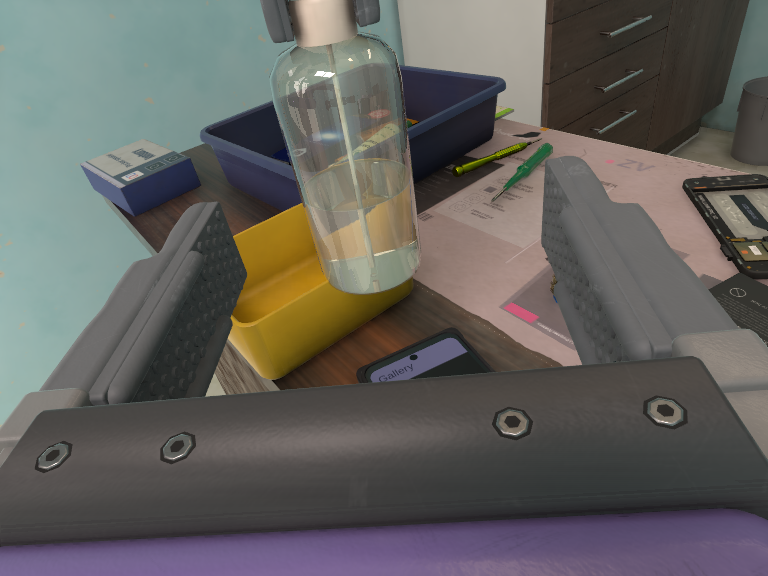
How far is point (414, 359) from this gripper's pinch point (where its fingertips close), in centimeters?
20.7

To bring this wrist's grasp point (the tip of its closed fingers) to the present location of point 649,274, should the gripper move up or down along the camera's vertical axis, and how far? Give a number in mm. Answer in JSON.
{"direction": "down", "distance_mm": 18}

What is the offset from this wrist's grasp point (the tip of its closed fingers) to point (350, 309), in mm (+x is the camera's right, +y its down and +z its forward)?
(-25, 37, 222)

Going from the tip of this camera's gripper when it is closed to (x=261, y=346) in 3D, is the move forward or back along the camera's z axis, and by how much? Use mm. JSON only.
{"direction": "forward", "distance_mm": 183}

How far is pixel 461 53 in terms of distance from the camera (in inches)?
58.22

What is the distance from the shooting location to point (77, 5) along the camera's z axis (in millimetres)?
1090

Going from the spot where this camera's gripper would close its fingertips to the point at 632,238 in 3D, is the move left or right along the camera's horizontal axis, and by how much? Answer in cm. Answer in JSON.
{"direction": "right", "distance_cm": 5.1}

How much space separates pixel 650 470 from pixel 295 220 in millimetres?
418

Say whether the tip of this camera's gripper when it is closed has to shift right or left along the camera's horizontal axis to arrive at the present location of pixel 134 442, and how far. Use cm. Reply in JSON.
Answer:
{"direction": "left", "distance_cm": 3.4}

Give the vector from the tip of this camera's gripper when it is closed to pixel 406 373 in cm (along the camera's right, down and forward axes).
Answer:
(1.5, 7.8, 18.4)

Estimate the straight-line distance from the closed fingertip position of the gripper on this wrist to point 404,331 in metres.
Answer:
0.238

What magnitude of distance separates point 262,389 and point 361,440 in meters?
0.544

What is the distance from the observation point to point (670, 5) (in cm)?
151.8

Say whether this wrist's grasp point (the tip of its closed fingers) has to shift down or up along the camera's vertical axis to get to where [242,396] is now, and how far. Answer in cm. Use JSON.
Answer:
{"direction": "down", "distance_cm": 3.6}

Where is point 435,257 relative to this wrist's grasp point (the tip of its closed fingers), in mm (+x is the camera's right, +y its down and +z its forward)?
(47, -8, 302)

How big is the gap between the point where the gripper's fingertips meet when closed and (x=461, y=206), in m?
0.382

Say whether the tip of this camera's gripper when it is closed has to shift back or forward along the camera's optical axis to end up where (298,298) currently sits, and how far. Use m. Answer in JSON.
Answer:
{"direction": "forward", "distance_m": 0.185}

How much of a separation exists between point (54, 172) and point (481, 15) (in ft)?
3.830

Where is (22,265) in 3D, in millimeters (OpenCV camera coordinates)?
(-891, -55, 1225)

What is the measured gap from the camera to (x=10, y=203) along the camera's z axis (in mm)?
1159
